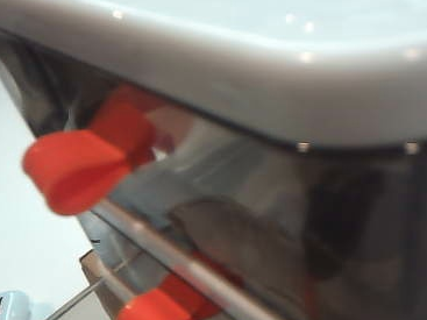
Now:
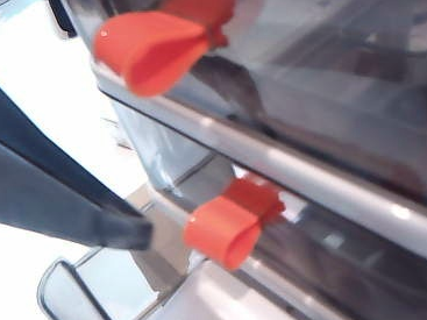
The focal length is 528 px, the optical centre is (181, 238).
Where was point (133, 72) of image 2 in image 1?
[54, 193]
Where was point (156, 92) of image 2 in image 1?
[78, 211]
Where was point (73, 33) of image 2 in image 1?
hidden
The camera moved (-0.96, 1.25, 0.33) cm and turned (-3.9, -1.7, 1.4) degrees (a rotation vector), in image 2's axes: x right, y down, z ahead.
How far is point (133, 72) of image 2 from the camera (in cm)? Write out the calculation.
Same point in image 1: (54, 193)
Lens distortion: small
Without the rotation = (54, 193) rotated by (3.9, 1.7, -1.4) degrees = (68, 160)
Parallax in y = 160 − 72 = 88 px
Pixels from centre = 160 − 238 = -78 px
Depth = (focal length × move down − pixels from centre × move ahead) ÷ parallax = (528 × 1.25 − (-78) × 0.33) ÷ 88 = (660 − (-25.74)) ÷ 88 = 685.74 ÷ 88 = 7.8 cm
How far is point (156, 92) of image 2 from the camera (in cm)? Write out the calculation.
Same point in image 1: (78, 211)
Lens distortion: small
Without the rotation = (78, 211) rotated by (3.9, 1.7, -1.4) degrees = (93, 177)
Parallax in y = 177 − 92 = 85 px
Pixels from centre = 177 − 238 = -61 px
Depth = (focal length × move down − pixels from centre × move ahead) ÷ parallax = (528 × 1.25 − (-61) × 0.33) ÷ 85 = (660 − (-20.13)) ÷ 85 = 680.13 ÷ 85 = 8.0 cm
